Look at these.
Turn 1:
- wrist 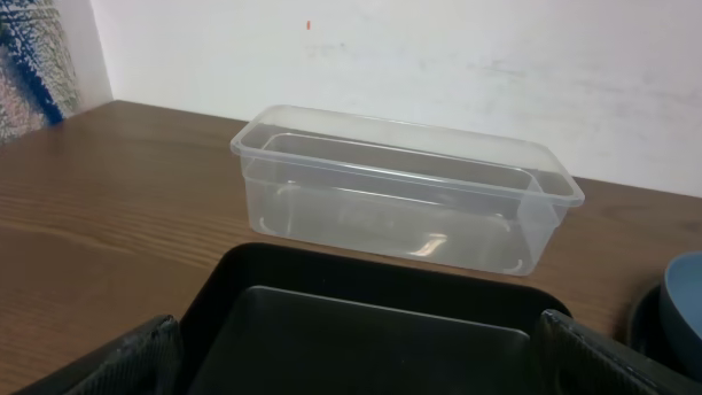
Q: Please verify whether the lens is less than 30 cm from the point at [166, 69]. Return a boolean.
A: False
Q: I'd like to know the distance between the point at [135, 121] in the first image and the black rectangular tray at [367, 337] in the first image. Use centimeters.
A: 53.2
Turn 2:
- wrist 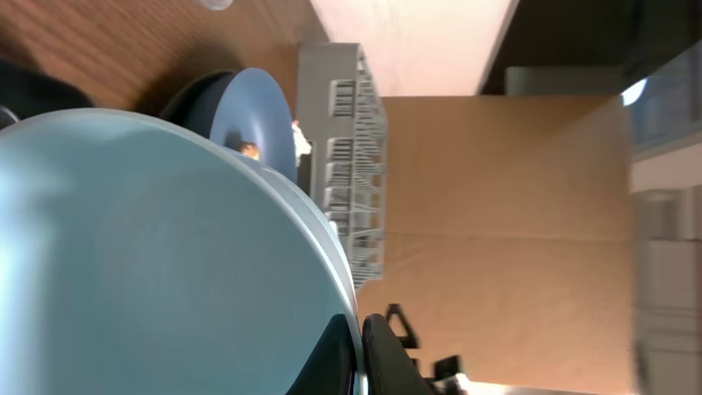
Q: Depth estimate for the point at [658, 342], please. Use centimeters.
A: 277.7
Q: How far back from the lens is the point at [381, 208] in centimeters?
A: 108.4
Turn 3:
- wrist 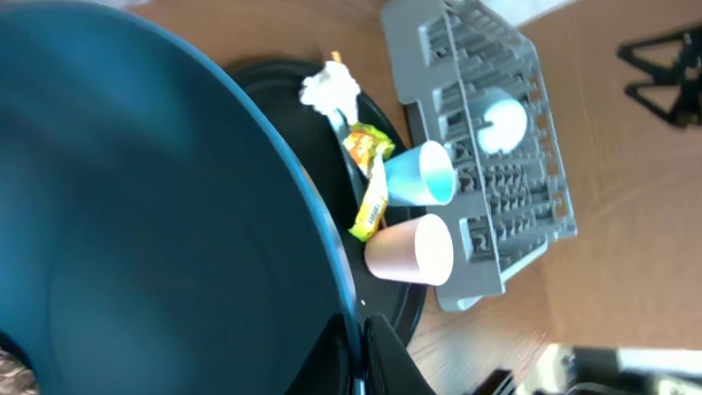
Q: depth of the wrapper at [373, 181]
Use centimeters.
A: 42.5
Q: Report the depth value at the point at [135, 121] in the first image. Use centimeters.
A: 60.5
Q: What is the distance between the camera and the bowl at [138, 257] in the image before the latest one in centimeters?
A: 13.0
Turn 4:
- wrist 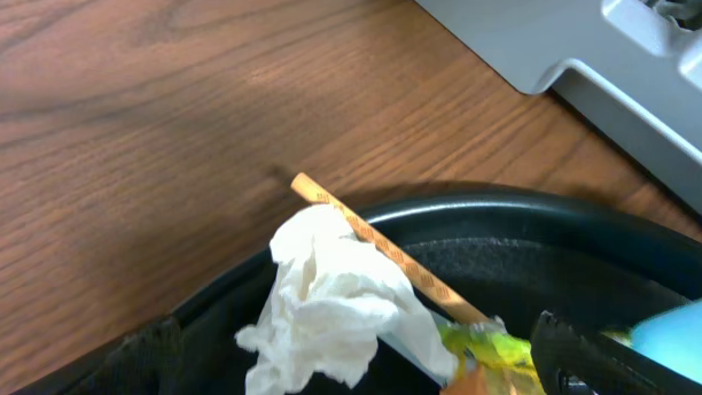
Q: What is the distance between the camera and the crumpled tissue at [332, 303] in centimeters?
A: 11.6
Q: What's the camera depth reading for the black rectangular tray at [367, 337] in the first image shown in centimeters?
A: 28.8
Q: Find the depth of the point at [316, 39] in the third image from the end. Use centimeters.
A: 71.1
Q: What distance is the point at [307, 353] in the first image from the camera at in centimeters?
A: 27.1
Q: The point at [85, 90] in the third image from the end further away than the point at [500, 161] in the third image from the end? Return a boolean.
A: False
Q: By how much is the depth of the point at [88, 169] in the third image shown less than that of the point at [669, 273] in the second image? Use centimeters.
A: 267.4
